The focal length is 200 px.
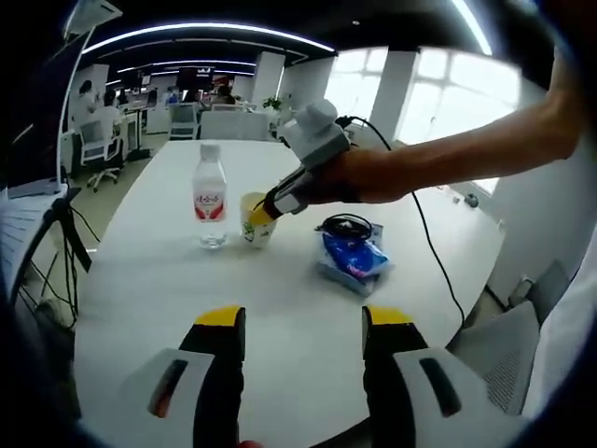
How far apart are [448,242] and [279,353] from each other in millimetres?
627

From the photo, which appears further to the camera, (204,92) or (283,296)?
(204,92)

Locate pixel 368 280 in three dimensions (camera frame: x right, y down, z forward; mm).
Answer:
(106, 96, 303)

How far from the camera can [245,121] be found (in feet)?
3.531

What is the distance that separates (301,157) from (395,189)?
0.378 feet

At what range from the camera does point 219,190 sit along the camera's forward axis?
0.850 feet

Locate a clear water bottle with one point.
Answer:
(211, 196)

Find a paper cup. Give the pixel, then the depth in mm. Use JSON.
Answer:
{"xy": [256, 238], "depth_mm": 319}

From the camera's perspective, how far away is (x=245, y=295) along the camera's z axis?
254 millimetres

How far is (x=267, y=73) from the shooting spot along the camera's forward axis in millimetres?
4497

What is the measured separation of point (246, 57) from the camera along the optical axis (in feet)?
14.296

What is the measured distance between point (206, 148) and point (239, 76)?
6.767 meters

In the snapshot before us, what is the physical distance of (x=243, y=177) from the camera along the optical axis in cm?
57.2

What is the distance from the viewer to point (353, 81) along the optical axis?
3.208 metres

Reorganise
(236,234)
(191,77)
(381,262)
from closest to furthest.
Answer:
1. (381,262)
2. (236,234)
3. (191,77)

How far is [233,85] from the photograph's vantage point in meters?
4.917

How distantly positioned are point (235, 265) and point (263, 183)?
1.080 ft

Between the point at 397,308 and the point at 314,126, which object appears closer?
the point at 314,126

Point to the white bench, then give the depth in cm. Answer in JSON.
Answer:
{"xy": [280, 289], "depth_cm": 27.7}

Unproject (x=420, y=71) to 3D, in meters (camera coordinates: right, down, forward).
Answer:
(1.745, -2.281, 1.922)

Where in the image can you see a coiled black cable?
[347, 224]
